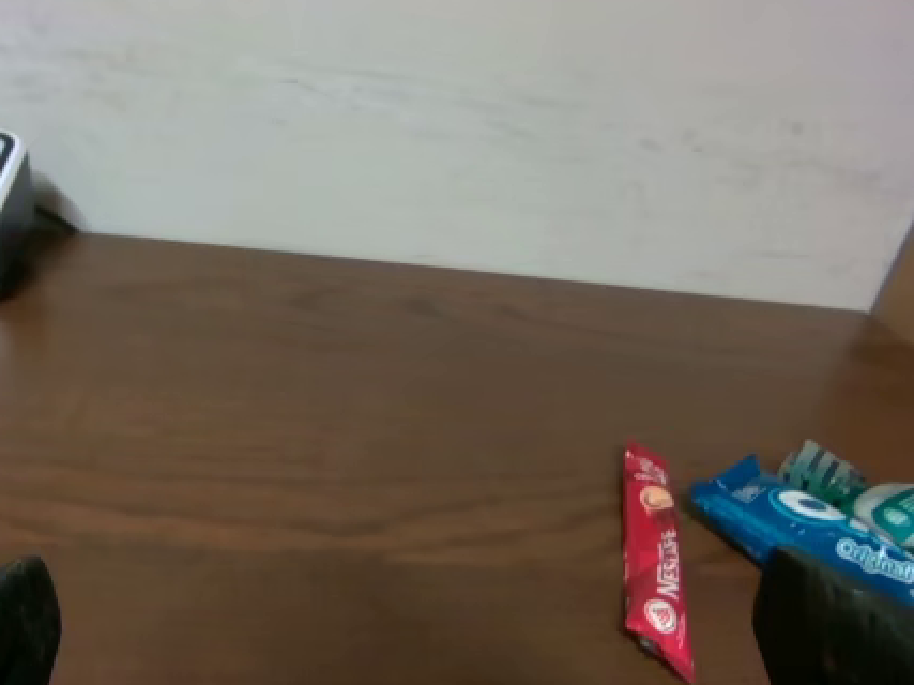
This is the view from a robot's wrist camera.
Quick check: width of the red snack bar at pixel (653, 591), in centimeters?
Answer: 2.5 cm
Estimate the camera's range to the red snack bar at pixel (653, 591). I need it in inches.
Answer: 12.5 in
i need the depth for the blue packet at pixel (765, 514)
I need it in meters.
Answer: 0.352 m
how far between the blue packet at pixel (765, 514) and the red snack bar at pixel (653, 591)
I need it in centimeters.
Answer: 8.2 cm
